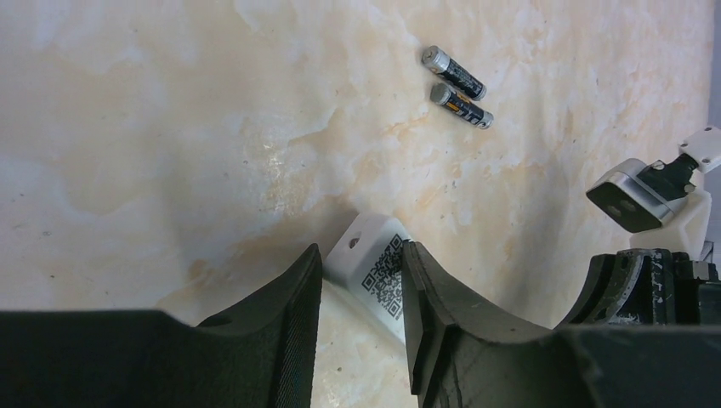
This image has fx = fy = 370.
Calculate the distance from pixel x=237, y=166 to pixel x=362, y=54. I need it in centimeters. Return JSON.

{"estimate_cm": 7.3}

quick q: pixel x=163, y=178 under 30 cm from the cam? Return JSON.

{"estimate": true}

Pixel x=237, y=166 is how far from the camera in centimeters? Return JSON.

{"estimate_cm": 13.1}

Roughly how much farther back than pixel x=128, y=149 is pixel x=476, y=181 in centimeters? Return JSON.

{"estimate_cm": 10.5}

